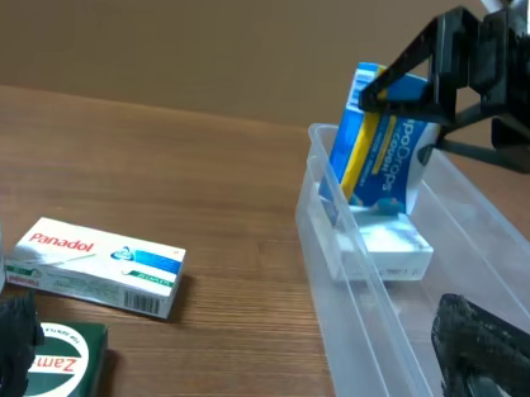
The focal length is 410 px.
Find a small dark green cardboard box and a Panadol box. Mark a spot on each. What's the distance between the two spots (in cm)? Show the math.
Small dark green cardboard box: pixel (66, 367), depth ≈ 22.3 cm
Panadol box: pixel (89, 264), depth ≈ 28.7 cm
Difference in the image plane ≈ 4.3 cm
Depth difference = 28.7 - 22.3 = 6.4 cm
Total distance = √(difference in the image plane² + depth difference²) = √(4.3² + 6.4²) = 7.7 cm
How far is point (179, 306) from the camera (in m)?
0.30
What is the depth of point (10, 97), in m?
0.55
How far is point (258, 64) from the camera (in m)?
0.59
